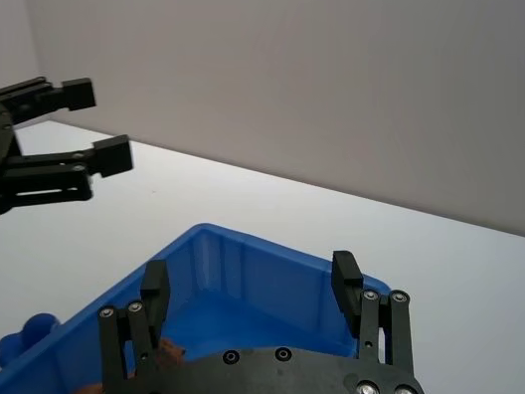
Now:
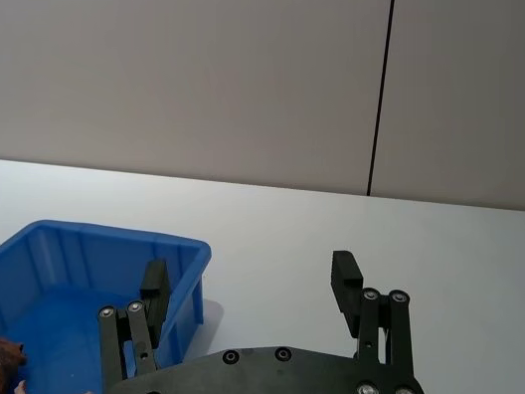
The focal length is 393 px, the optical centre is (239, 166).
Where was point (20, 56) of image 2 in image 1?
[186, 50]
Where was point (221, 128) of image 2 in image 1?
[383, 143]
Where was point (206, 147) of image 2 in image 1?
[362, 161]
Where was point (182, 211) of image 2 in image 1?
[332, 228]
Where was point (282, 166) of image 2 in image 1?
[451, 194]
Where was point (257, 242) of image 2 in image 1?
[421, 281]
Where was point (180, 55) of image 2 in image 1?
[350, 60]
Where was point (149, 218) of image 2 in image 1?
[297, 230]
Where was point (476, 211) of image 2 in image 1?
out of view
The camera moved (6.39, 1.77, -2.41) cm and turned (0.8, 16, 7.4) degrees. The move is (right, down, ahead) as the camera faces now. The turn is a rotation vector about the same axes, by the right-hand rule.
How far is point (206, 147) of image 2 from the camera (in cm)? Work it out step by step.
In image 1: (362, 161)
Lens distortion: small
Corrected for the turn = (362, 161) rotated by (-0.8, -16, -7.4) degrees = (248, 158)
Disparity in x = 248 − 206 = 42 px
Pixels from centre = 248 − 239 = 9 px
Depth = (focal length × move right − pixels from centre × move ahead) / disparity = (393 × 6.39 − 9 × (-2.41)) / 42 = (2511.27 − (-21.69)) / 42 = 2532.96 / 42 = 60.3 cm
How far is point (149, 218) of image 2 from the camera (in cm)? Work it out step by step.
In image 1: (297, 230)
Lens distortion: small
Corrected for the turn = (297, 230) rotated by (-0.8, -16, -7.4) degrees = (195, 234)
Disparity in x = 195 − 149 = 46 px
Pixels from centre = 195 − 239 = -44 px
Depth = (focal length × move right − pixels from centre × move ahead) / disparity = (393 × 6.39 − (-44) × (-2.41)) / 46 = (2511.27 − 106.04) / 46 = 2405.23 / 46 = 52.3 cm
